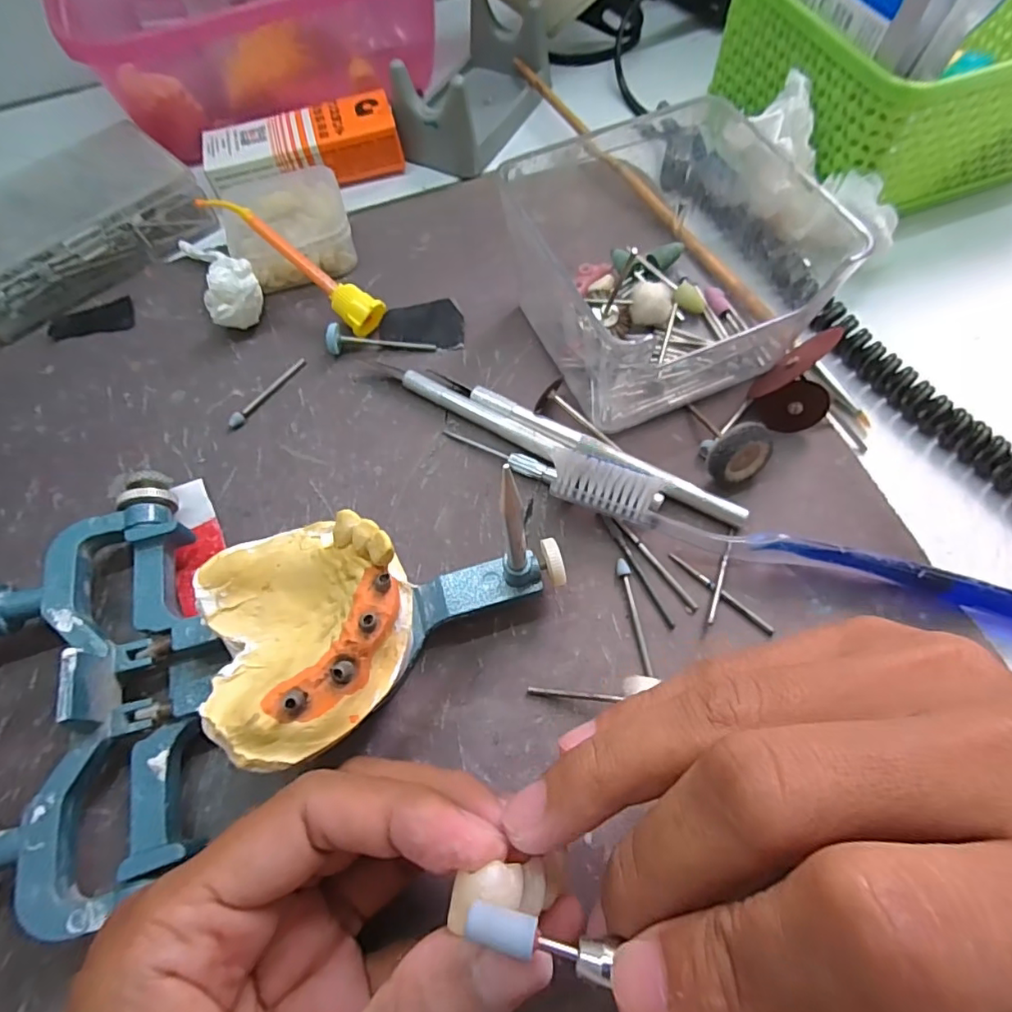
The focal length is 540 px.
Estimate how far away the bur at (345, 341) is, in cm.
23.4
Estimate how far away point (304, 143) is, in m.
0.269
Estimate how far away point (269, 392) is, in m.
0.227
